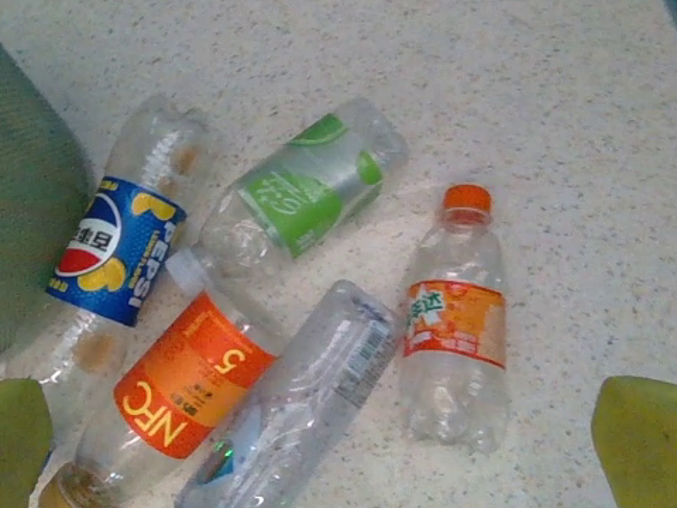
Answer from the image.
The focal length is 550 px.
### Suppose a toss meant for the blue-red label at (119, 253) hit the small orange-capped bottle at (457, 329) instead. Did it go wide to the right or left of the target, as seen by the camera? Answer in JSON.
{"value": "right"}

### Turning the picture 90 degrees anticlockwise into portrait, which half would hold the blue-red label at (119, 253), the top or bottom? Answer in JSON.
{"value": "bottom"}

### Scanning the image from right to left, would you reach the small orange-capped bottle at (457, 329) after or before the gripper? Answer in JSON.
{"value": "before"}

